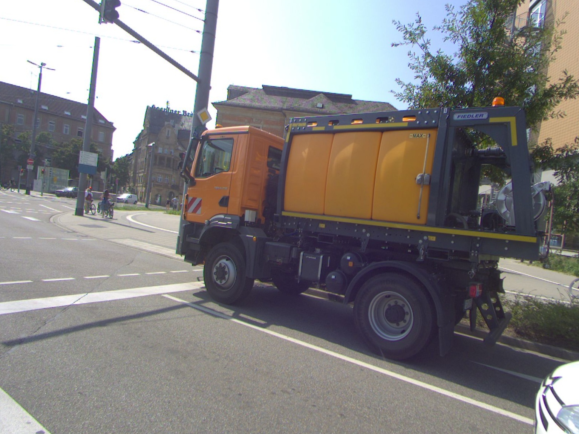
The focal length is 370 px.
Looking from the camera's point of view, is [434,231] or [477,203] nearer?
[434,231]

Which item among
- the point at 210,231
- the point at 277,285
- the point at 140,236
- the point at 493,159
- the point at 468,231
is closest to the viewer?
the point at 468,231

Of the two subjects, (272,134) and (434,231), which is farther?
(272,134)

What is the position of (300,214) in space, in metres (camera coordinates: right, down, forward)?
(0.17, -0.04, 5.51)

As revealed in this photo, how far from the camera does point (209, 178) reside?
6.80m

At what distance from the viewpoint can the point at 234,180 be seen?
21.2 ft

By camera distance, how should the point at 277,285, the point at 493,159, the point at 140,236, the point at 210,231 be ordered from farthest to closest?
1. the point at 140,236
2. the point at 277,285
3. the point at 210,231
4. the point at 493,159

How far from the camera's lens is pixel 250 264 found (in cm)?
598

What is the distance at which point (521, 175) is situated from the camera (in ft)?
19.2

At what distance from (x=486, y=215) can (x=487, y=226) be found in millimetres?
178

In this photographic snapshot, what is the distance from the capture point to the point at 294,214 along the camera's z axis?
5.58 meters

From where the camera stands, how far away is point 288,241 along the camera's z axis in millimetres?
6049

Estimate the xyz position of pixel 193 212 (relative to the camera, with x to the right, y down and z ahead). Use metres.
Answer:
(-1.77, -0.08, 7.03)

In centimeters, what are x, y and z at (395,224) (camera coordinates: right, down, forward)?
(134, 9, 464)

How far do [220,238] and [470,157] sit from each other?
15.1 ft

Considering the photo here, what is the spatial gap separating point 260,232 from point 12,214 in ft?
61.3

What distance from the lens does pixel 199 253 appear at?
7411 millimetres

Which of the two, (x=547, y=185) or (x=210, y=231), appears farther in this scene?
(x=210, y=231)

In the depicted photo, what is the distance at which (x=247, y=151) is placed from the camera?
6410 mm

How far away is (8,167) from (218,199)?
3489 inches

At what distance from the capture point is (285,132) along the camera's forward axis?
5.56 meters

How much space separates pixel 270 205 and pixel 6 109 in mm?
89812

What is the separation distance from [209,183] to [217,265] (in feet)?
4.76
